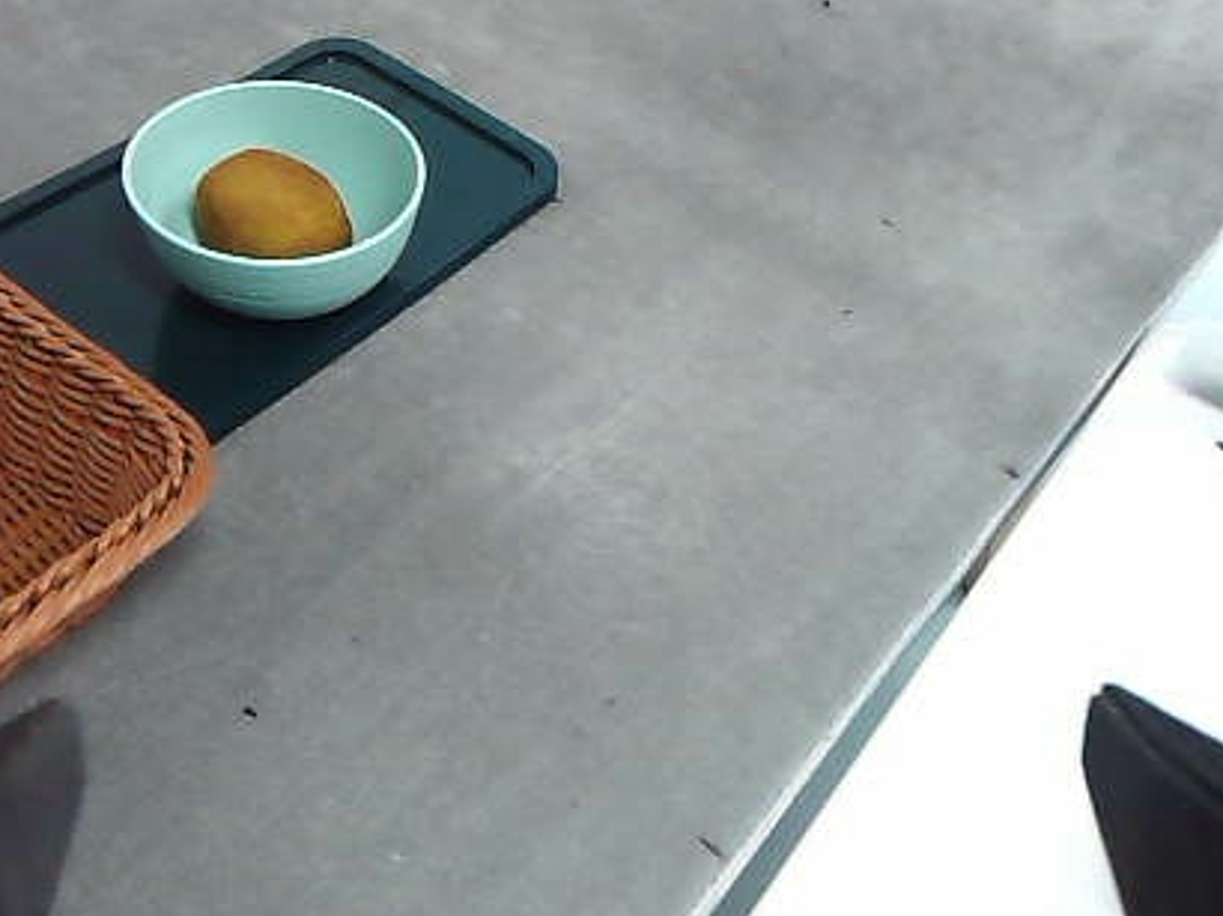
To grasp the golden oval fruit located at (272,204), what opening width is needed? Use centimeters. I'd estimate 6.1 cm.
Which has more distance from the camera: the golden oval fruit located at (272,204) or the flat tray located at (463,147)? The flat tray, by depth.
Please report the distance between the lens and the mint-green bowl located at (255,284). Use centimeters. Somewhere near 53.7 cm.
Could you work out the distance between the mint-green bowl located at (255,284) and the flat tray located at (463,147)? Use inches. Roughly 6.6 in.
